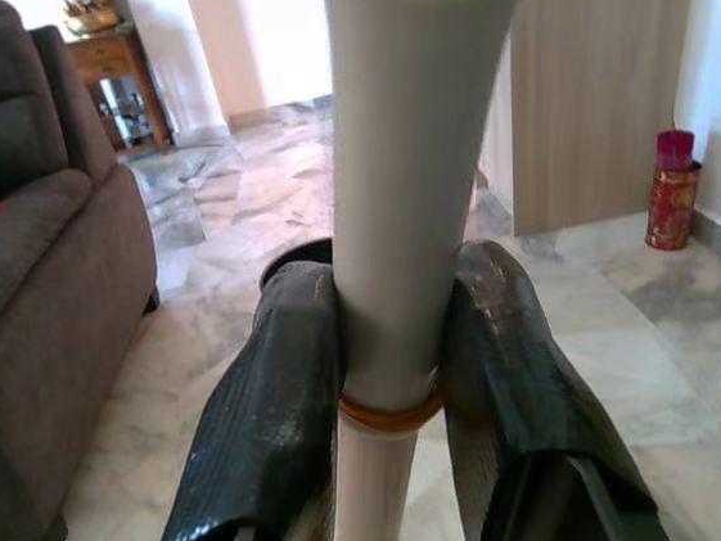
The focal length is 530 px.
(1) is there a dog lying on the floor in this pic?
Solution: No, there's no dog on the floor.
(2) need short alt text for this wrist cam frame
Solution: Gripper holding a pale tube above a marble-look floor
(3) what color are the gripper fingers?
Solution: The gripper fingers are black.
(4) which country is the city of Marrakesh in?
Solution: Marrakesh is in Morocco.
(5) Work out how far the brown sofa at x=25, y=283 is from the camera's viewpoint.
Solution: 88.4 centimeters
